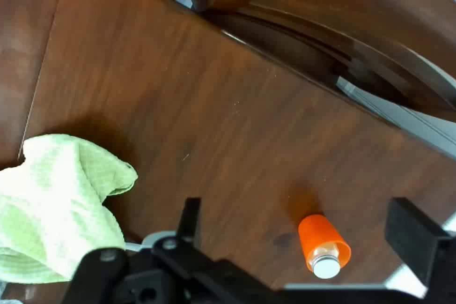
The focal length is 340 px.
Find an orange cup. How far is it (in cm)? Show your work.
Position in the image: (321, 236)
Edges: (300, 222), (339, 270)
Apparent size = √((339 - 300)² + (270 - 222)²) = 62 px
True size ≈ 10.9 cm
Distance from the camera = focal length × true size / apparent size = 340 × 10.9 / 62 = 59.8 cm
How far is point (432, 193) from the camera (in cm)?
65.8
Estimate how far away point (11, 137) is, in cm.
48.0
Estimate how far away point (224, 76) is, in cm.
47.9
